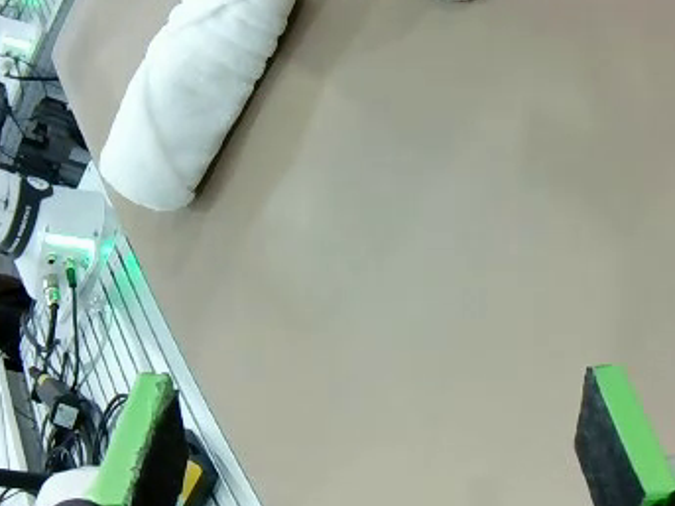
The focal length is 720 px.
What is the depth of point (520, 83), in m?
0.37
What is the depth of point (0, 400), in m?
1.13
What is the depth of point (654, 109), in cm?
30.8
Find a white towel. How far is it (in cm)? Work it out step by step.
Location: (187, 93)
Edges: (148, 50), (243, 104)
Size in pixels = √((243 − 148)² + (104 − 50)²) = 109 px
True size ≈ 8.5 cm
Distance = focal length × true size ÷ size in pixels = 720 × 8.5 ÷ 109 = 56.1 cm
